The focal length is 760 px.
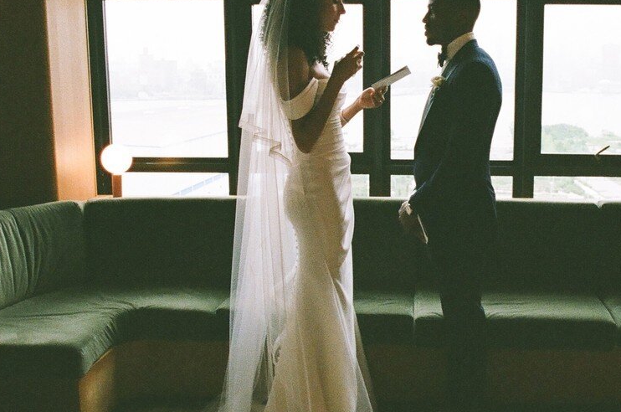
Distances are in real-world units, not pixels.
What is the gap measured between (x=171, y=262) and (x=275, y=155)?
1.55 meters

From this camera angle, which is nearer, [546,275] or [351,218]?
[351,218]

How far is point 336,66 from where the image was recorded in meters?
2.91

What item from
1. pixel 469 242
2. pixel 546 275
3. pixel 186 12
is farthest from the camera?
pixel 186 12

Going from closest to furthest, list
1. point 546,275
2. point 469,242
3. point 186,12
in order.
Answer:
point 469,242
point 546,275
point 186,12

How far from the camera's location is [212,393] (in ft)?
12.6

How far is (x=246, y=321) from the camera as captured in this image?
3.08 m

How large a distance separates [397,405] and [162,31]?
269 cm

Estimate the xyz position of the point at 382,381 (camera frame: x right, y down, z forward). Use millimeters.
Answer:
(348, 852, 3650)

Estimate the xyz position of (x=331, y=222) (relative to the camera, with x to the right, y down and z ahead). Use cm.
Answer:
(9, 6, 298)

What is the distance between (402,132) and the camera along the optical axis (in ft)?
15.2

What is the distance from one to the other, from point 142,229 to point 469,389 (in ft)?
6.92

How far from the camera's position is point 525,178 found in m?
4.51

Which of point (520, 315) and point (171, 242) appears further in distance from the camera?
point (171, 242)

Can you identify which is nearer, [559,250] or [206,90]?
[559,250]

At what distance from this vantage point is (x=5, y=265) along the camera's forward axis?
12.4ft

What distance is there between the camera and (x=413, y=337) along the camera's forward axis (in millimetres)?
3482

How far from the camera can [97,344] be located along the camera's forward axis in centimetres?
343

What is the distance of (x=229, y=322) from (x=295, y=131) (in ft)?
3.69

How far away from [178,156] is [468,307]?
7.99 ft

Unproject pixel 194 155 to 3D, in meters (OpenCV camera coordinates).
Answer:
(-0.71, -0.31, 4.89)

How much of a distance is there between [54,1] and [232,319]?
2.29 meters

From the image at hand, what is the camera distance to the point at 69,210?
431 centimetres
